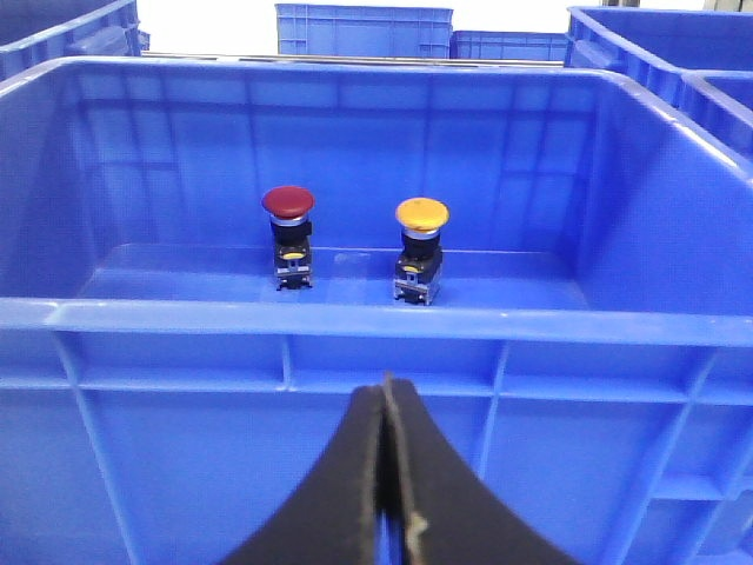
(1) Determine whether the red button at pixel (288, 201) is narrower than 2.4 cm.
(a) No
(b) Yes
Solution: a
(2) Can you estimate how wide the yellow button at pixel (421, 214) actually is?
(a) 3.8 cm
(b) 2.3 cm
(c) 6.5 cm
Solution: a
(3) What is the distance between the camera and the red button at pixel (288, 201)?
(a) 43.5 cm
(b) 77.4 cm
Solution: a
